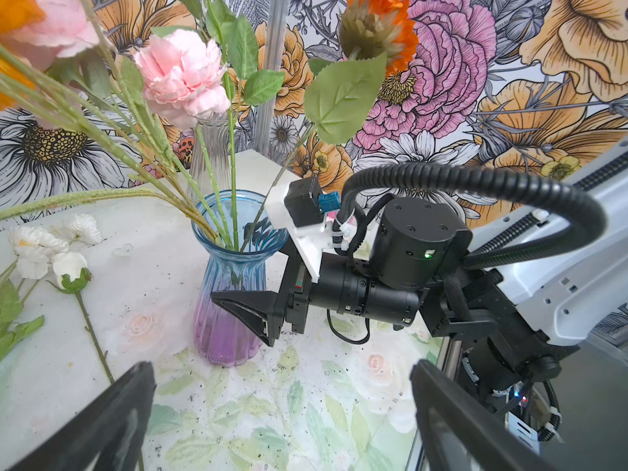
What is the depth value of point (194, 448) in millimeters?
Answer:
299
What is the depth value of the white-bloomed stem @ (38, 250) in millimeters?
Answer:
316
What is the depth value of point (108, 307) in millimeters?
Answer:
377
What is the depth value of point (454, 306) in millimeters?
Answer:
259
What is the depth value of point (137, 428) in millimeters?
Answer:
81
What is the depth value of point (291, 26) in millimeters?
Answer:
718
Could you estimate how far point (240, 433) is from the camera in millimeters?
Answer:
323
